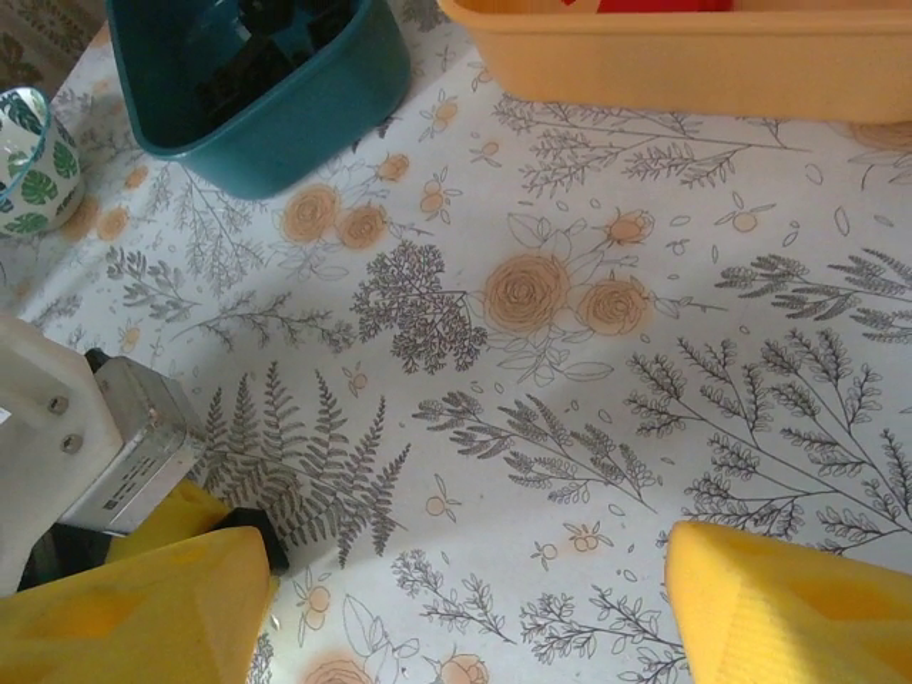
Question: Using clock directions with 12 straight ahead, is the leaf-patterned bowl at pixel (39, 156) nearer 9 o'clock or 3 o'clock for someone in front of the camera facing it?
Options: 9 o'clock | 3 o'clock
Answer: 3 o'clock

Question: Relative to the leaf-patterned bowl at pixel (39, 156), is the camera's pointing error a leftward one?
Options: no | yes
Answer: no

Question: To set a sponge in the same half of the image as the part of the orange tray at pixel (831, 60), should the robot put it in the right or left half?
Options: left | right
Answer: right

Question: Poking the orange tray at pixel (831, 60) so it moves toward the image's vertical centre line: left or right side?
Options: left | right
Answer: right

